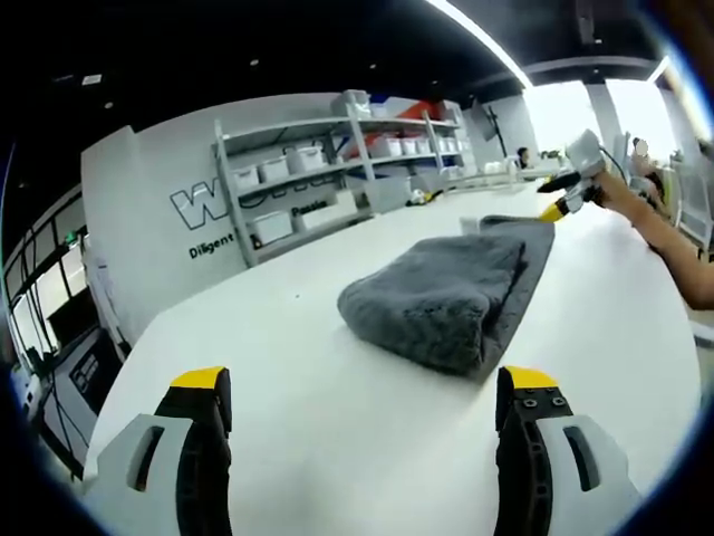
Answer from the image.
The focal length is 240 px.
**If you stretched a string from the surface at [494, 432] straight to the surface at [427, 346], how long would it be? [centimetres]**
9.0 cm

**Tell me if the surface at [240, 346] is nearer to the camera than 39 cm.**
yes

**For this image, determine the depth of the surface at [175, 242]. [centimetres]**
190.2 cm

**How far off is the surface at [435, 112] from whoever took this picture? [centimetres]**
433.4 cm

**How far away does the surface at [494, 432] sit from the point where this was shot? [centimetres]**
10.5 cm

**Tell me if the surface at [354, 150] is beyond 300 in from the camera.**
no

